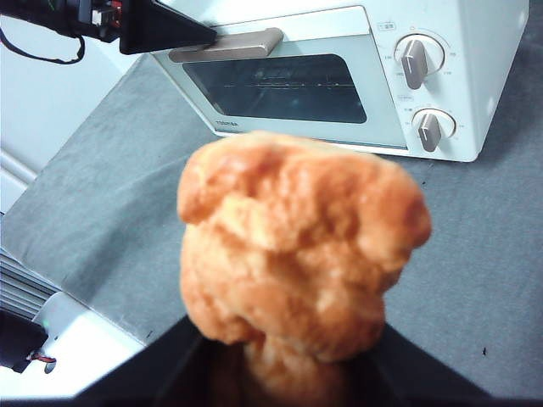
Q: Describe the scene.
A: A lumpy orange-brown item, which looks like bread or pastry, is held close to the camera. Behind it, a white toaster oven with two knobs sits on a grey surface. A dark gripper-like tool reaches in from the upper left to the oven's handle.
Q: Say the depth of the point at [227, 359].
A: 86 millimetres
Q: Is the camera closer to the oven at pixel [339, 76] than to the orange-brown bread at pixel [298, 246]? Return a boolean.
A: false
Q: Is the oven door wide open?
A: No, it looks shut.
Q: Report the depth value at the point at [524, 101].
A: 404 millimetres
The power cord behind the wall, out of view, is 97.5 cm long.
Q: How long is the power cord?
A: The power cord is 97.5 cm long.
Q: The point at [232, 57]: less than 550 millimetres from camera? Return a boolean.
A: true
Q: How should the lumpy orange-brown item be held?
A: Gently, without squeezing hard.
